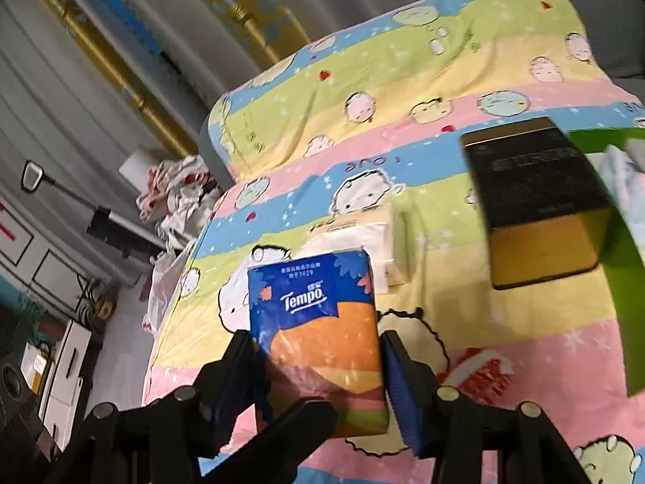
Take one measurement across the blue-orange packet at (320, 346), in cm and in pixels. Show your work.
True span ≈ 4.3 cm
Opposite edges: (260, 354), (378, 340)
Span in pixels = √((378 - 260)² + (354 - 340)²) = 119 px
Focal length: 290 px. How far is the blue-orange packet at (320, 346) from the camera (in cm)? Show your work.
Distance from the camera = focal length × true span / span in pixels = 290 × 4.3 / 119 = 10.5 cm
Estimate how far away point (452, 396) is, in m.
0.071
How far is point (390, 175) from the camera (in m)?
0.422
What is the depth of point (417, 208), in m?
0.359
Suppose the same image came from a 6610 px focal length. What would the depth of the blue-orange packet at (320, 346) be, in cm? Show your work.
Distance from the camera = focal length × true span / span in pixels = 6610 × 4.3 / 119 = 238.8 cm
